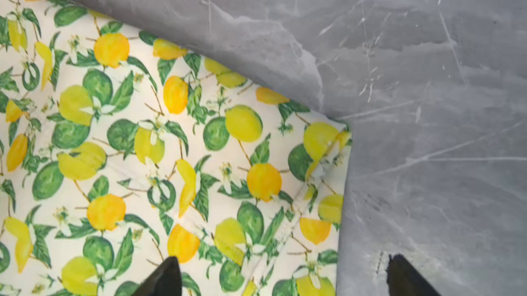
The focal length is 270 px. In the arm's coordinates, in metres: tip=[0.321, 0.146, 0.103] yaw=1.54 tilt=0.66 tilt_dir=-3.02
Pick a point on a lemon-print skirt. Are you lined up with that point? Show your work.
Lemon-print skirt: pixel (96, 154)
Going straight down, the gripper lands at: (301, 225)
Gap right in the image ≈ -0.135 m
Gap up in the image ≈ 0.041 m
Image right, in the arm's axes = (cos(yaw), sin(yaw)) = (cos(1.54), sin(1.54)) = (0.031, 1.000)
Image up, in the arm's axes = (-sin(yaw), cos(yaw)) = (-1.000, 0.031)
Move = gap right * image right + gap up * image up = -0.135 * (0.031, 1.000) + 0.041 * (-1.000, 0.031) = (-0.045, -0.134) m
Goal = tip + move = (0.321, 0.146) + (-0.045, -0.134) = (0.276, 0.012) m
Length of the move = sqrt((-0.045)^2 + (-0.134)^2) = 0.141 m
Lined up (within 0.02 m)? 0.141 >= 0.02, so no
